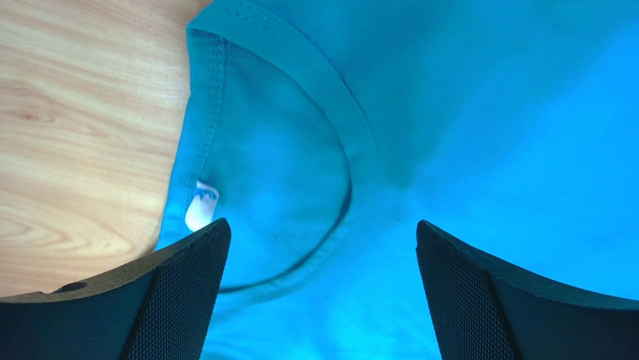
With respect to the gripper tips, the lateral displacement of the small white neck label at (198,218) is 2.4 in to the left.
Along the tool axis, the small white neck label at (198,218) sits beyond the tool tip by 0.3 in.
To reach the teal cloth at (387,114), the hand has to go right.
